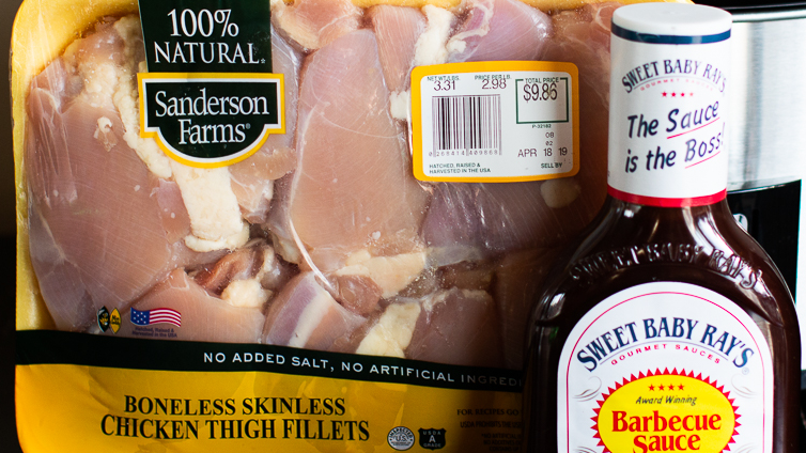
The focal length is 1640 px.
Q: Quick one: depth of the barbecue sauce bottle located at [665, 327] in mm?
A: 537 mm.
